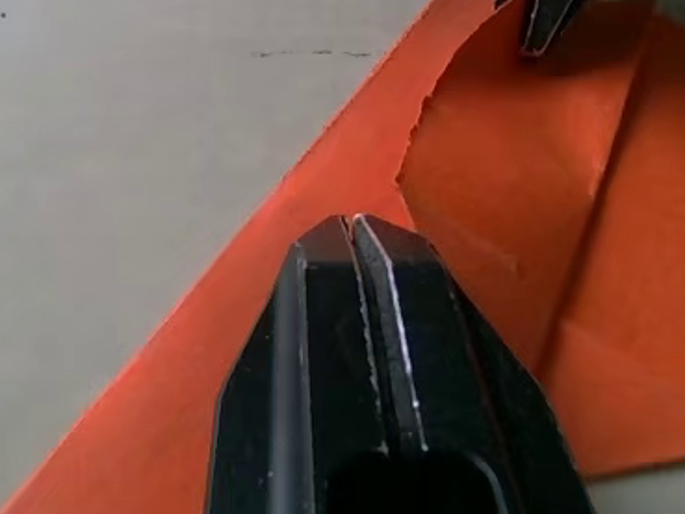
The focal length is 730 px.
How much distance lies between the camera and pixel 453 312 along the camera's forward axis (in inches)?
2.79

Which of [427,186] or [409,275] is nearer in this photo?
[409,275]

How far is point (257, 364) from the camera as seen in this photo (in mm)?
71

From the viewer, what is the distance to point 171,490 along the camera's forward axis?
8.4 cm

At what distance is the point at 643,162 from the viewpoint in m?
0.125

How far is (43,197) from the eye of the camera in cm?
11.0

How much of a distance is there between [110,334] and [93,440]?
16 mm

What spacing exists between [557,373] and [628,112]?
0.178 feet

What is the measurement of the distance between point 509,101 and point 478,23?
0.021m

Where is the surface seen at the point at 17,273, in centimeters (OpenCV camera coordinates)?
(-4.7, 0.2, 10.3)

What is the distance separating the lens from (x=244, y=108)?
124 mm

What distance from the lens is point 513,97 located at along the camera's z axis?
0.426ft

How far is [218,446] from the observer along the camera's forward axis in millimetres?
65

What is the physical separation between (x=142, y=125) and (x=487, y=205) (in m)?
0.058

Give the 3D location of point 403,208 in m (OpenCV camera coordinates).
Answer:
(0.009, -0.008, 0.113)

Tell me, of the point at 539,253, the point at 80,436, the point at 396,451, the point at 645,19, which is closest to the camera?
the point at 396,451

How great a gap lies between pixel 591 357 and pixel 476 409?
1.85 inches

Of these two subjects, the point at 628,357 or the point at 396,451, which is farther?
the point at 628,357

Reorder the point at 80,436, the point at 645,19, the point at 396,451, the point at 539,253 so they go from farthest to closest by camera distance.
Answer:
the point at 645,19 > the point at 539,253 > the point at 80,436 > the point at 396,451

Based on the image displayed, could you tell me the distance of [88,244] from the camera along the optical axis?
0.106 meters

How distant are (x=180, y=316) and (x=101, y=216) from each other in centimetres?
2.2

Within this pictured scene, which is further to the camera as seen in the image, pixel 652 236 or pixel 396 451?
pixel 652 236

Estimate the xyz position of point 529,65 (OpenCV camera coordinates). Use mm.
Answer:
(34, -35, 134)
